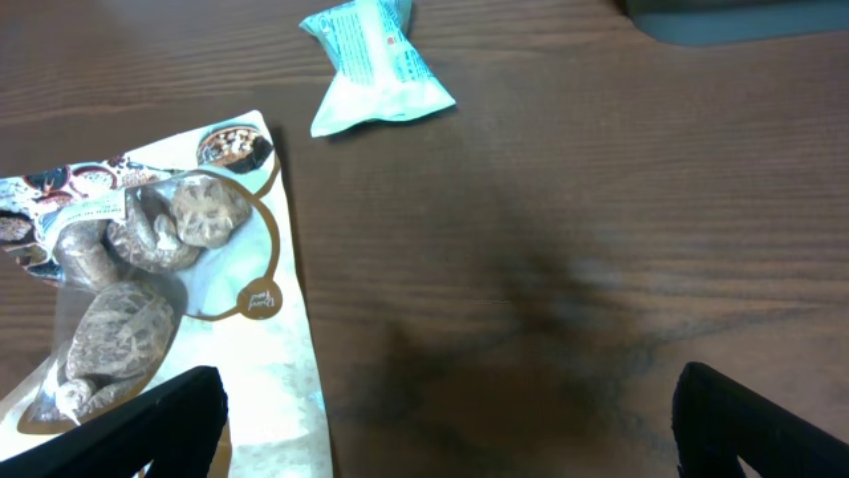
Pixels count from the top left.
Is the mushroom snack pack located at column 149, row 227 less than 11 cm from the gripper's fingertips?
[1] No [2] Yes
1
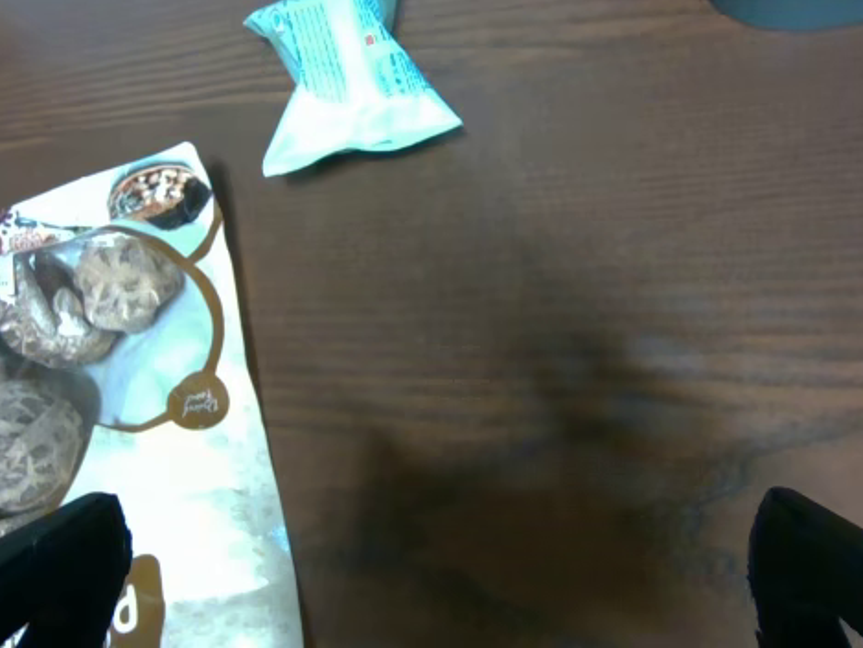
Is the mushroom snack pack located at column 46, row 308 less than 8 cm from the gripper's fingertips?
[1] Yes [2] No
2
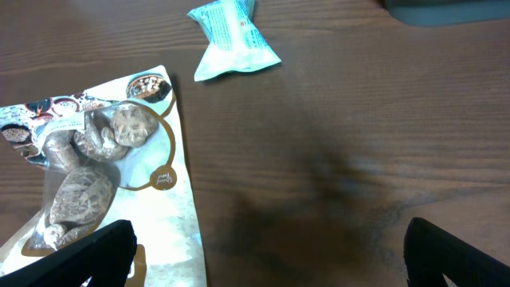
Is the mushroom snack pack located at column 98, row 135 less than 42 cm from the gripper's fingertips?
[1] No [2] Yes
2
